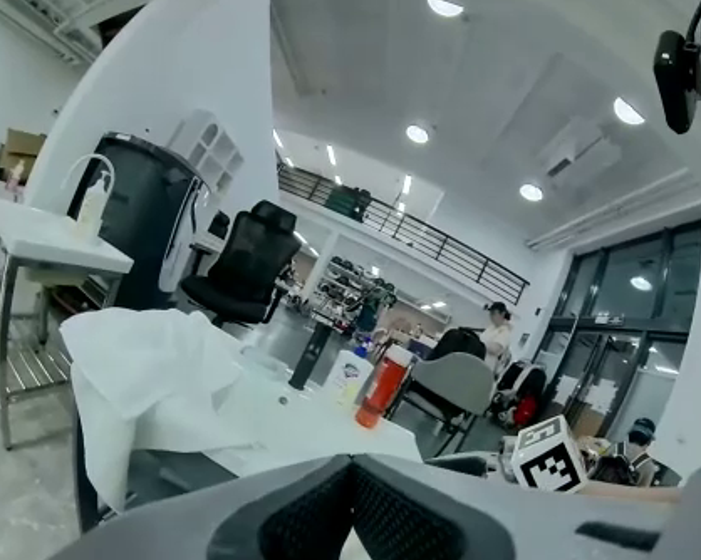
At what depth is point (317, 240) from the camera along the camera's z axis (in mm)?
7217

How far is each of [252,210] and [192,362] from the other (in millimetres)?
1569

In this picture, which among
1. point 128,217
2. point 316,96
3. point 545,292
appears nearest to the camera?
point 128,217

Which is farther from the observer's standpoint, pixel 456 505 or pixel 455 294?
pixel 455 294

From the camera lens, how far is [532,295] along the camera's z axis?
573.6cm

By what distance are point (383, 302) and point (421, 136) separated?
4.036 m

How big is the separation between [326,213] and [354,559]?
22.616 ft

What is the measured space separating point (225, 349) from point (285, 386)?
17.8 centimetres

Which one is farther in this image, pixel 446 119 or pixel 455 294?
pixel 455 294

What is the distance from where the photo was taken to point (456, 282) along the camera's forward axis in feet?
20.801

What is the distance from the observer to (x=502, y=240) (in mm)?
6470

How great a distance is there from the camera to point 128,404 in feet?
0.776

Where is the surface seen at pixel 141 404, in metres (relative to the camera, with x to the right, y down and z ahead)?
(-0.278, 0.152, 0.248)

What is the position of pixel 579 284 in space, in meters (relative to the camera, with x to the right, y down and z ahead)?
(5.110, -0.127, 4.609)

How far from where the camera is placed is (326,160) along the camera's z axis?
729.4cm

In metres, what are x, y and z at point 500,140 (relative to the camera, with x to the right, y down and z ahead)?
(3.251, -3.204, 4.971)

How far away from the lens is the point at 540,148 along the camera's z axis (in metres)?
4.446

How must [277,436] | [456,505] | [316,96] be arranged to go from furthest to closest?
[316,96] > [277,436] > [456,505]

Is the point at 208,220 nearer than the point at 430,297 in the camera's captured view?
Yes

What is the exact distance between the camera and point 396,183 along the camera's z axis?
23.283ft

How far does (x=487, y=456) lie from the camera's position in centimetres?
25.5

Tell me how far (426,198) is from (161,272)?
693.0cm

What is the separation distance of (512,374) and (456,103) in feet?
19.185
